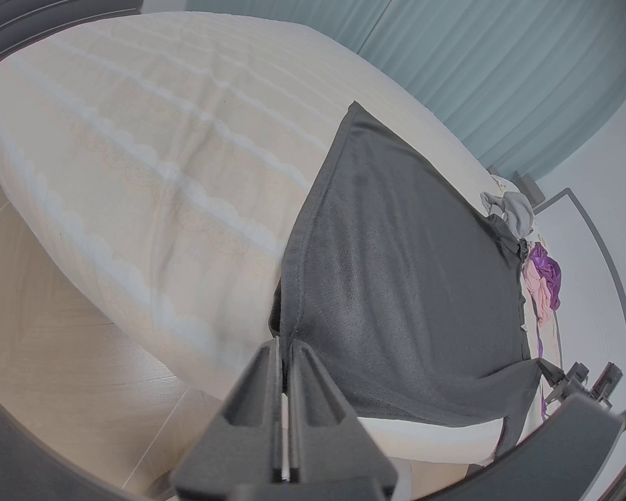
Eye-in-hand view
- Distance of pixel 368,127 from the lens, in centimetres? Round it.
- Around 32cm.
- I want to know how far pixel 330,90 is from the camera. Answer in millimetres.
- Somewhere near 343mm.
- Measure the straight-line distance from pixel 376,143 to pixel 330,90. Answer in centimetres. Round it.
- Estimated: 16cm.
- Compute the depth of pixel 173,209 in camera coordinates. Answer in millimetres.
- Looks like 121mm.
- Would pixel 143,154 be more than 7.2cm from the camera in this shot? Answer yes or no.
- yes
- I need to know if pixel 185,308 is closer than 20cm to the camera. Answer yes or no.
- yes
